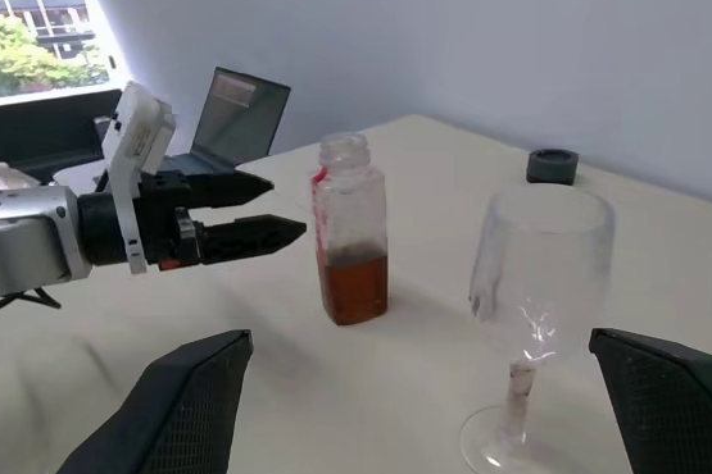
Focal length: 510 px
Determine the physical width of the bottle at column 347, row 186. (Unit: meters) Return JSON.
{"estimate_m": 0.054}
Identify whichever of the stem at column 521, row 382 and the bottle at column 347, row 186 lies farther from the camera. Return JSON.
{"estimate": "bottle"}
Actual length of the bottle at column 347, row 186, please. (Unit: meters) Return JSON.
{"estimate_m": 0.156}
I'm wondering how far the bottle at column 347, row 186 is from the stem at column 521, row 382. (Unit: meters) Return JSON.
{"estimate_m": 0.181}
